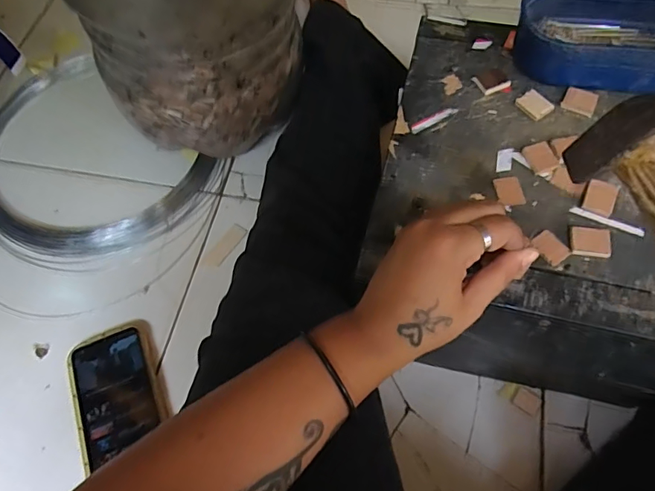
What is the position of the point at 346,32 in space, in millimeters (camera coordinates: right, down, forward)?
(25, -279, 618)

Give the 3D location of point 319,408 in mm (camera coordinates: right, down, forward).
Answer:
(-4, 90, 261)

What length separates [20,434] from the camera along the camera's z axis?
0.48 meters

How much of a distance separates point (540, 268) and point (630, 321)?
6.2 cm

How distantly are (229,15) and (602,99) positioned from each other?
0.33 m

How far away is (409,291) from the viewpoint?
273mm

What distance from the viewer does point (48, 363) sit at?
51.8 centimetres

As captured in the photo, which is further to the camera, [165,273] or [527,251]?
[165,273]

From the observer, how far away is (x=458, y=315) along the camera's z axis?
277 millimetres

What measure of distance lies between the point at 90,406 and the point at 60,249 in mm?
203

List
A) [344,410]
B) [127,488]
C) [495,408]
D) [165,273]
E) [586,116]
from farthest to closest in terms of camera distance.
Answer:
1. [165,273]
2. [495,408]
3. [586,116]
4. [344,410]
5. [127,488]

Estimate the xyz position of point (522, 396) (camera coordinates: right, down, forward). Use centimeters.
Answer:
(19.8, 15.4, 48.0)

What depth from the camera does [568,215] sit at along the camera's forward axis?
34.0cm

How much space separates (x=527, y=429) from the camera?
0.47 meters

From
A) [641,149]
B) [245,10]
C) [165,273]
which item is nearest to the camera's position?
[641,149]

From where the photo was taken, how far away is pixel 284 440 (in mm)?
250

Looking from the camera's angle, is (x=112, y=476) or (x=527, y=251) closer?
(x=112, y=476)

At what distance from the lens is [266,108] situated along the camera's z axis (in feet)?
1.82

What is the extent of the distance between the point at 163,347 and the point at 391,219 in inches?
12.43

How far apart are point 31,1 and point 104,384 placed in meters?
0.72

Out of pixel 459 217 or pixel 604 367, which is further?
pixel 604 367

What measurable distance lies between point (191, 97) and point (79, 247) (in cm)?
23.6

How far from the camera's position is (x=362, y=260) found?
33.8 centimetres
